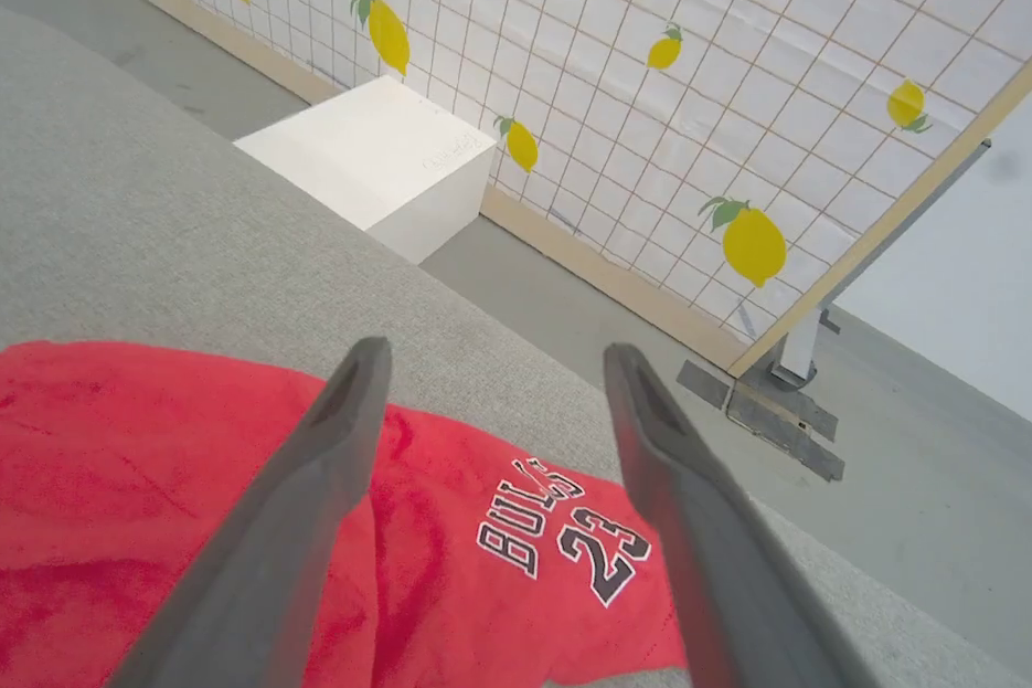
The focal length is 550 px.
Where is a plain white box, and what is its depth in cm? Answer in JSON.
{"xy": [371, 156], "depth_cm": 72.8}
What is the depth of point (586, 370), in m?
0.757
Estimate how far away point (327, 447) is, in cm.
7.9
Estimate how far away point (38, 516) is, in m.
0.164
